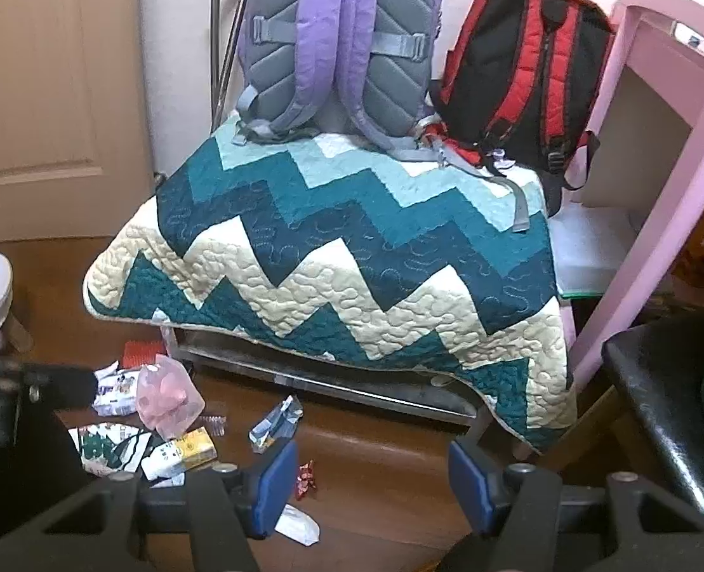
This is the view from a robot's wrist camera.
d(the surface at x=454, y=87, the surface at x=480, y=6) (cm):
16.3
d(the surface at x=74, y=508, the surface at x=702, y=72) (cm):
67.9
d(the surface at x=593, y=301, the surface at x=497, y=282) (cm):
31.3
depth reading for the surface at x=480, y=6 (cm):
70.6
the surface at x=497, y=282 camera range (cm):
59.5
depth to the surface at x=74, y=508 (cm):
6.9
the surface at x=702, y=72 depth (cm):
42.8
